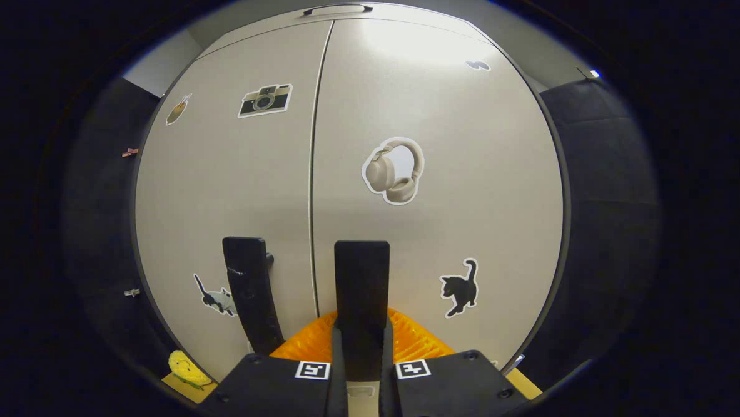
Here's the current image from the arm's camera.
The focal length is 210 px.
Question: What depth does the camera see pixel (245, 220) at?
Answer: approx. 133 millimetres

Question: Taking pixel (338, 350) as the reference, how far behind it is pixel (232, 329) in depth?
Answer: approx. 47 millimetres

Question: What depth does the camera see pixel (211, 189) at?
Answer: approx. 132 millimetres

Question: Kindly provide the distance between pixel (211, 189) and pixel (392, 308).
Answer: approx. 188 millimetres

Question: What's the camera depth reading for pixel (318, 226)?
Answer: approx. 136 millimetres

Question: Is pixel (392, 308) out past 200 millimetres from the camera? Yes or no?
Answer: no

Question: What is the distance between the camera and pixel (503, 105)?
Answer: approx. 149 millimetres

